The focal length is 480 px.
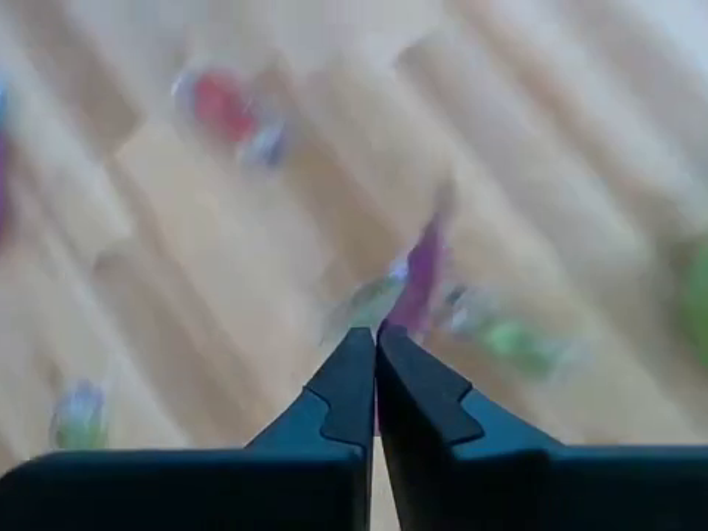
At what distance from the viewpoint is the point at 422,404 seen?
7.0cm

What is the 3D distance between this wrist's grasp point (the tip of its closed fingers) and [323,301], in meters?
0.158

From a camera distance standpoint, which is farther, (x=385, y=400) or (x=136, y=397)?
(x=136, y=397)

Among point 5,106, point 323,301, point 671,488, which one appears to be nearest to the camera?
point 671,488

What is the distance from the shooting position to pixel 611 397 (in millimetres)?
253

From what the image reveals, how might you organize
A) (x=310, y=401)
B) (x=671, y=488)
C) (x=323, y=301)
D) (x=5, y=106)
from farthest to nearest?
1. (x=5, y=106)
2. (x=323, y=301)
3. (x=310, y=401)
4. (x=671, y=488)

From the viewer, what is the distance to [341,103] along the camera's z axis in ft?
0.903

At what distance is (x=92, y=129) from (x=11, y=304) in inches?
4.60

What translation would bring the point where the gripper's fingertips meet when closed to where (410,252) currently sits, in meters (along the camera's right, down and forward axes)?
(0.025, -0.025, 0.156)

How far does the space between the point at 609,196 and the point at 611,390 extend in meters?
0.102

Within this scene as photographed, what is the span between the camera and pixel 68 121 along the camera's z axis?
285 mm

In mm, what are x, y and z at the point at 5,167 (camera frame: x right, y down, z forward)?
(-216, -61, 285)

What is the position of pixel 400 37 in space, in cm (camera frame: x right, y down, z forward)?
(2.6, -13.1, 27.6)

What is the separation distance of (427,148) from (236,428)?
189mm

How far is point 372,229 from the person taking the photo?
0.268 metres

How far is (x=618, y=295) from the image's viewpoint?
257 millimetres

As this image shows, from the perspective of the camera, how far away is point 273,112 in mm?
277

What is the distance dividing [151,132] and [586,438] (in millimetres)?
297

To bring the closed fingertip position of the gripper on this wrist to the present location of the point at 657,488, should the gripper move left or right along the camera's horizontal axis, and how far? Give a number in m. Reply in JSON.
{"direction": "right", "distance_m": 0.017}

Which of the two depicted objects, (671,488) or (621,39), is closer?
(671,488)

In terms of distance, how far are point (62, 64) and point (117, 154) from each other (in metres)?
0.071

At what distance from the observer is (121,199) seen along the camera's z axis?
278mm

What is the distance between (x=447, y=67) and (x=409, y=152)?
0.054 meters

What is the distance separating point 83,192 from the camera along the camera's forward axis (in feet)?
0.920

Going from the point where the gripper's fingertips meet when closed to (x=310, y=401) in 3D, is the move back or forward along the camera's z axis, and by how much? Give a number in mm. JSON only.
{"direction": "back", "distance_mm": 40}

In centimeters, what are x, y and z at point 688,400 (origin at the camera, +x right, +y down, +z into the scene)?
(17.1, 6.9, 25.0)
